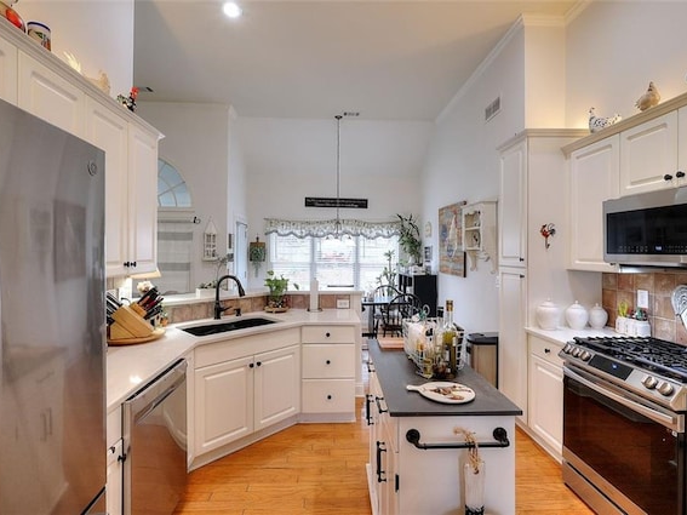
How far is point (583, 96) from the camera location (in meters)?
3.01

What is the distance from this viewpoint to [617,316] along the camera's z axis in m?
2.74

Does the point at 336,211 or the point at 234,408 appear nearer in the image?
the point at 234,408

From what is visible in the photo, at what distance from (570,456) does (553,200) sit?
5.99 ft

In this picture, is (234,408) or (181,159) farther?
(181,159)

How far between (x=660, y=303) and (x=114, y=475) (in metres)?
3.15

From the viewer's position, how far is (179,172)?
5134 mm

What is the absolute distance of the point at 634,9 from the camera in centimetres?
258

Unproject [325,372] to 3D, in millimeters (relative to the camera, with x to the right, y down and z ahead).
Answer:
(-163, 1029, 3307)

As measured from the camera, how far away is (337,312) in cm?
374

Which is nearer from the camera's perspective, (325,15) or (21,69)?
(21,69)

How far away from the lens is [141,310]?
2426 millimetres

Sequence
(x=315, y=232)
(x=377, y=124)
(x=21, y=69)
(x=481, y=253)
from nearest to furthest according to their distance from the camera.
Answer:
(x=21, y=69) → (x=481, y=253) → (x=377, y=124) → (x=315, y=232)

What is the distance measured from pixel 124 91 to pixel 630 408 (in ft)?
12.2

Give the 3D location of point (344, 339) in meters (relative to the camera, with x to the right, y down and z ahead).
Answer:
(0.01, 0.74, 3.33)

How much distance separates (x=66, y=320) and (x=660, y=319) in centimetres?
314

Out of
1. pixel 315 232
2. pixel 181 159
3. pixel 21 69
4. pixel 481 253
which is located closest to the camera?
pixel 21 69

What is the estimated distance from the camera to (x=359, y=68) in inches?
161

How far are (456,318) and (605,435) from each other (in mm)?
3000

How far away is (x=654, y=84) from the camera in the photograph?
2.43 m

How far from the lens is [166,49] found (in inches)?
145

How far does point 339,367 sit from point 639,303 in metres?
2.30

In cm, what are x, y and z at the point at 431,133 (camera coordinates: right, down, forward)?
(149, -208, 624)
